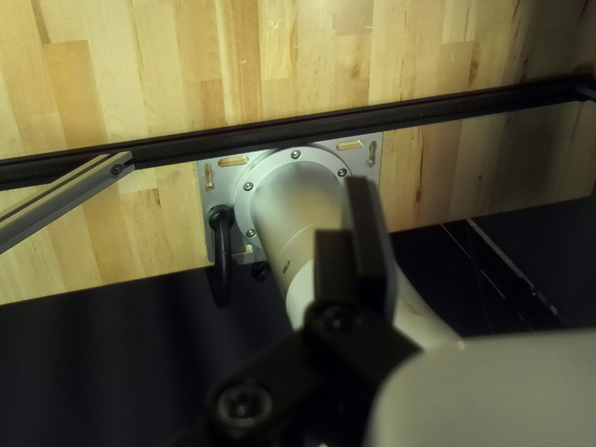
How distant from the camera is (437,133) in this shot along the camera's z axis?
626mm

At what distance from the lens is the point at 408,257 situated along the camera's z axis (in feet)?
3.15

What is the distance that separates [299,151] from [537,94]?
0.26 meters

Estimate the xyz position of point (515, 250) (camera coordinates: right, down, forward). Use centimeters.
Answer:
(31.9, 3.9, 88.9)

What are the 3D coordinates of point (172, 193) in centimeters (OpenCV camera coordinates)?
(-12.1, -2.9, 57.9)

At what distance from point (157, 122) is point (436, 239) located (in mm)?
588

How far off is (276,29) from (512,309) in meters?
0.56

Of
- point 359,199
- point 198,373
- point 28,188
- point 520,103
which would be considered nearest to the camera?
point 359,199

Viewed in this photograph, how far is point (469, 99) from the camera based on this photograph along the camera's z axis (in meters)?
0.60

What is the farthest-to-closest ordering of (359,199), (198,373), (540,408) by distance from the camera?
(198,373)
(359,199)
(540,408)

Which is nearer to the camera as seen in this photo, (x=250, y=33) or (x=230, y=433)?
(x=230, y=433)

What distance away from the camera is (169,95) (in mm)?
526

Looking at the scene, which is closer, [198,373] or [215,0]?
[215,0]

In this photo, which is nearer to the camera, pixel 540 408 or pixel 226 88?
pixel 540 408

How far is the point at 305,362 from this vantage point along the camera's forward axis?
10.1 cm

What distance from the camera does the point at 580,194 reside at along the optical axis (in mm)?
735

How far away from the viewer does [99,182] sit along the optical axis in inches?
19.61

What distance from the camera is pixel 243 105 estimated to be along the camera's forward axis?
0.55 m

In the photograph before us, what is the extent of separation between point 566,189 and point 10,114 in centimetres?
60.6

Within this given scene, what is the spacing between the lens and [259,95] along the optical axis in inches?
21.67

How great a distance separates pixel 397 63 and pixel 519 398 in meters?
0.53

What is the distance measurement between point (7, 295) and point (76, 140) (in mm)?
181

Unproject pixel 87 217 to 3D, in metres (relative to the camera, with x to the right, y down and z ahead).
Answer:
(-0.199, -0.006, 0.568)
